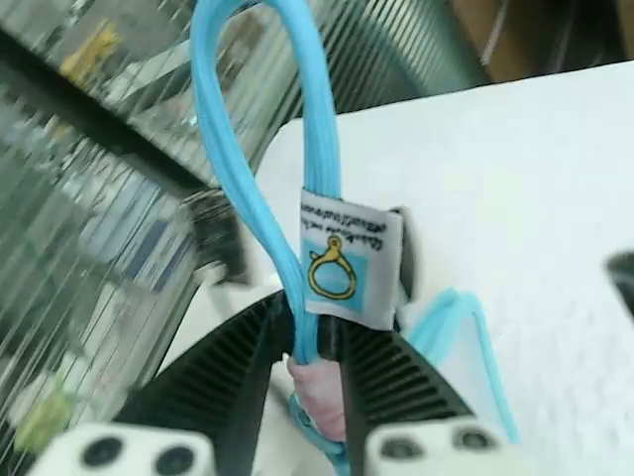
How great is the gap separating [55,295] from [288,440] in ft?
1.657

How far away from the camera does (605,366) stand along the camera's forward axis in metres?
0.388

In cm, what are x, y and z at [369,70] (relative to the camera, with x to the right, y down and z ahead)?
(11.9, -45.9, 122.7)

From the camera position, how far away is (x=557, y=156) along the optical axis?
0.531 metres

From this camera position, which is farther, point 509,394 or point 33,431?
point 33,431

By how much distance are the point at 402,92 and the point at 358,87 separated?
0.657 feet

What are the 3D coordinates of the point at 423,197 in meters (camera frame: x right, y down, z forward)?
(0.136, -0.057, 0.625)

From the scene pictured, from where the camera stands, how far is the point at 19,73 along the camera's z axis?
0.643 metres

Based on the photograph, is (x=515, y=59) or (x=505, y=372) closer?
(x=505, y=372)

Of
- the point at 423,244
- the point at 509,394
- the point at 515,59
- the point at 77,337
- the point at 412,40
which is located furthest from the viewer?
the point at 515,59

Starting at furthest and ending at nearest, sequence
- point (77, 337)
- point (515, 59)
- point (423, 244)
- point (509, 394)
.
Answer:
point (515, 59), point (77, 337), point (423, 244), point (509, 394)

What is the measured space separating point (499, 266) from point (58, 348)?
738 mm

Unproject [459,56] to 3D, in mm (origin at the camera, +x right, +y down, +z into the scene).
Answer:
(452, -622, 1530)

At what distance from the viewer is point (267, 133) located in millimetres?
1010

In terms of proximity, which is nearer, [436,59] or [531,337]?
[531,337]

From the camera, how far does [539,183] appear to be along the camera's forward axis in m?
0.525

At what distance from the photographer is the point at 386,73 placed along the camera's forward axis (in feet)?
4.183

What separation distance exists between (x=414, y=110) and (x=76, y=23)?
56.4 cm

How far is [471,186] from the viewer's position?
23.04 inches

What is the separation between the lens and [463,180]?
0.599m

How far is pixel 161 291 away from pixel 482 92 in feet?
2.272

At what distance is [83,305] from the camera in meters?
0.811

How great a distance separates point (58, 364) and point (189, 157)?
1.453ft
